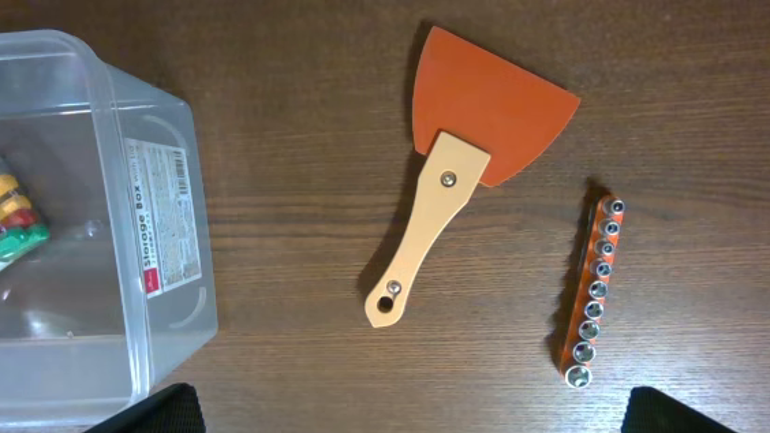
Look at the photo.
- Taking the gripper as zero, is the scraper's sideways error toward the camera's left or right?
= right
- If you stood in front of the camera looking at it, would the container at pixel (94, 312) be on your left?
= no
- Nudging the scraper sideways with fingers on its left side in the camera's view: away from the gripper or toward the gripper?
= away from the gripper
